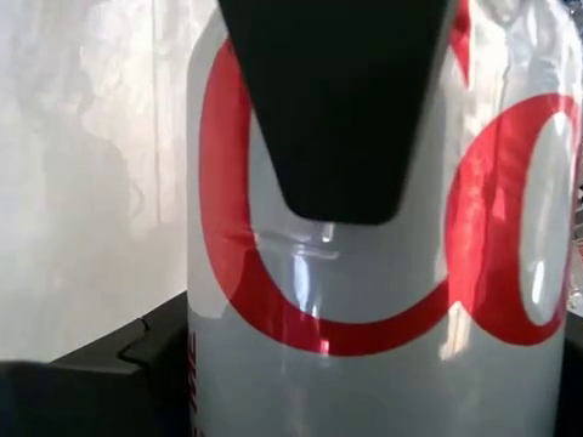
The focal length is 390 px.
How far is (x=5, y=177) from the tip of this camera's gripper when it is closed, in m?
0.170

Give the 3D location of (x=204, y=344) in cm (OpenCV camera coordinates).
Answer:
(-1.4, 2.1, 6.7)

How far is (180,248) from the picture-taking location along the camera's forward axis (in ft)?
0.702

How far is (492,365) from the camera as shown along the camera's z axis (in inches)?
2.24

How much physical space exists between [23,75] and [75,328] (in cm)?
13.2

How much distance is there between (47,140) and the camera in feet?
0.661

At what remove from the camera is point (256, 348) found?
0.060 meters

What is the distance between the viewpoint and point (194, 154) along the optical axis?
66 millimetres

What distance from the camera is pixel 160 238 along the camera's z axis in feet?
0.691

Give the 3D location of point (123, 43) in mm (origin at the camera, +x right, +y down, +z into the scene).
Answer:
(-103, -108, 248)

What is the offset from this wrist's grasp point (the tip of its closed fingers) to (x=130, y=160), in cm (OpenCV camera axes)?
(-10.4, -5.0, 11.1)

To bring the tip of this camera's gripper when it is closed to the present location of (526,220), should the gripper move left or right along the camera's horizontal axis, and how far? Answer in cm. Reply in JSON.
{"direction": "right", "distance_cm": 1.8}

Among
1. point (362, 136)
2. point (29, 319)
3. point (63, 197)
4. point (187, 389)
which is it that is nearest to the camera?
point (362, 136)

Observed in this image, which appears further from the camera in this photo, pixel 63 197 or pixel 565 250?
pixel 63 197

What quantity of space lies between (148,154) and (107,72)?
0.056 metres

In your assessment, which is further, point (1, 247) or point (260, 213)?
point (1, 247)

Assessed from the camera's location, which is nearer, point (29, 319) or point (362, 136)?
point (362, 136)

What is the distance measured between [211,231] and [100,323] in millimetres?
145

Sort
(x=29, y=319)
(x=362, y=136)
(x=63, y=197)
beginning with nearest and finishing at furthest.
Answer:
(x=362, y=136)
(x=29, y=319)
(x=63, y=197)

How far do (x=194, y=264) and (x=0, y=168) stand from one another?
168 millimetres

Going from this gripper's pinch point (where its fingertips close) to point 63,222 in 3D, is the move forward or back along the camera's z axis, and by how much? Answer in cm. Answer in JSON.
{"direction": "forward", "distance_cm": 8.2}

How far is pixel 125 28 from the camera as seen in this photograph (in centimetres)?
25.3

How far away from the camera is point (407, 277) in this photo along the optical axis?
55 mm

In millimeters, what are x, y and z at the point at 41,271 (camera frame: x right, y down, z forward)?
(-109, 23, 177)

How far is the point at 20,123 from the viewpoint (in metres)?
0.198

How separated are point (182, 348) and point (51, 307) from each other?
131mm

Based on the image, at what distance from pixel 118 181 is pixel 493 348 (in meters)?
0.200
